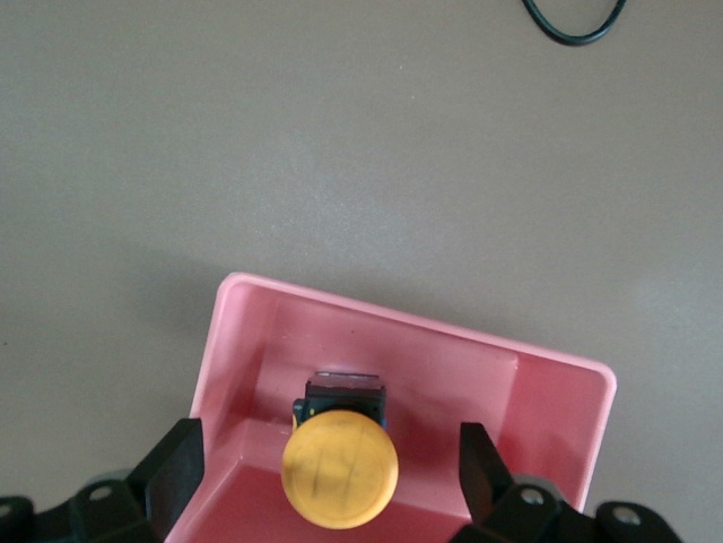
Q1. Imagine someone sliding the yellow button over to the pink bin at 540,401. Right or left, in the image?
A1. Right

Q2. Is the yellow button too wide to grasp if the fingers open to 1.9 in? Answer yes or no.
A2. No

